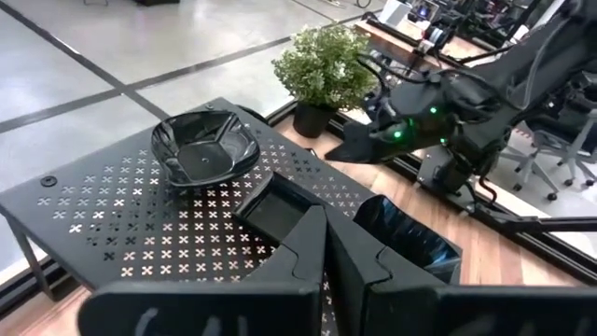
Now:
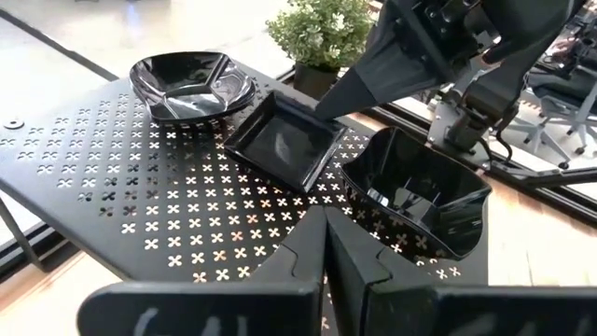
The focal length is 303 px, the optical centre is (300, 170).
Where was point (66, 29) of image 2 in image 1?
[75, 31]
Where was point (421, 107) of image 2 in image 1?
hidden
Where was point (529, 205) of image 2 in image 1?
[508, 248]
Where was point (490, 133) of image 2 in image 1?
[474, 178]
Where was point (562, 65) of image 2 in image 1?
[551, 105]
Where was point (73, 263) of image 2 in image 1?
[77, 295]
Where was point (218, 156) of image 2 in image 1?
[224, 214]
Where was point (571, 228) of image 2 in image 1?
[545, 272]
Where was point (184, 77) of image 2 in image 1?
[197, 134]
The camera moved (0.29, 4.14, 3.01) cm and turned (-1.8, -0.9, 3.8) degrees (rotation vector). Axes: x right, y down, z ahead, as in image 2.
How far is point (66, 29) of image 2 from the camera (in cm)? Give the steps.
In image 1: (75, 31)
Lens distortion: small
Without the rotation = (75, 31) rotated by (1.8, 0.9, -3.8) degrees = (70, 36)
Parallax in y = 36 - 29 = 7 px, too small to triangulate
Estimated depth: about 212.0 cm
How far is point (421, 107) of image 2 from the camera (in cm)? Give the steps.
In image 1: hidden, so can't triangulate
Estimated depth: about 68.2 cm
